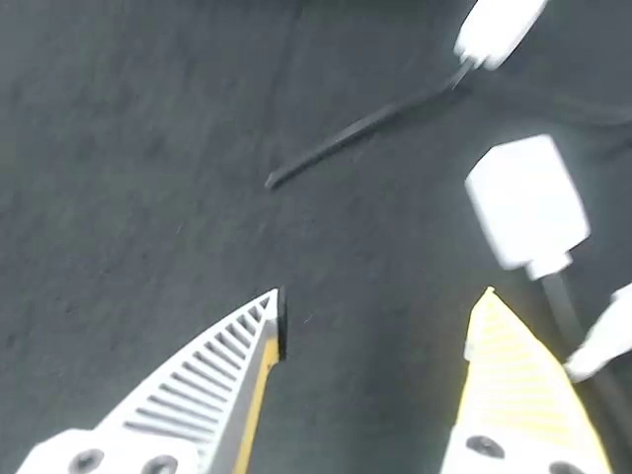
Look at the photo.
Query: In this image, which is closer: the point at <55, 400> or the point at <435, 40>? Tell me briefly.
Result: Going with the point at <55, 400>.
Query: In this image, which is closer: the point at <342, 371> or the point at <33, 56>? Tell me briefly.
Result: Going with the point at <342, 371>.
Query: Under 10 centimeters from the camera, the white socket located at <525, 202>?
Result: nope
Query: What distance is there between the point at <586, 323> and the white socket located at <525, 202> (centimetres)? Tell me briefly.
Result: My estimate is 5.5 centimeters.
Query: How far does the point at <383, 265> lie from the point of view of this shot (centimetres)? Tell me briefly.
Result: About 19.8 centimeters.
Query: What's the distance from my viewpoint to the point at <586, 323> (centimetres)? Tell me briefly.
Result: I'd estimate 18.6 centimeters.
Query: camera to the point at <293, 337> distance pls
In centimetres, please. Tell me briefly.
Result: Close to 18.6 centimeters.
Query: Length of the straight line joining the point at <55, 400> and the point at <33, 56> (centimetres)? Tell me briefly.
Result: It comes to 19.3 centimeters.
